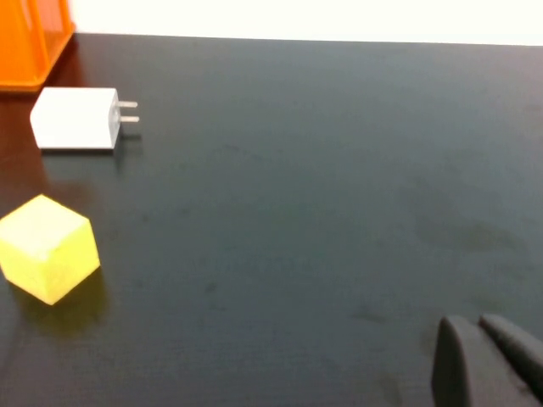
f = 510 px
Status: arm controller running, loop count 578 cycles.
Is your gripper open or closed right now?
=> My gripper looks closed, or nearly so, with its two fingers close together.
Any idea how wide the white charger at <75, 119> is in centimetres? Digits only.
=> 4.6
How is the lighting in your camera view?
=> Bright, with a washed-out background.
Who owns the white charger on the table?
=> I can't tell who owns it from what I see.
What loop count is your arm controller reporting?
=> 578 cycles.
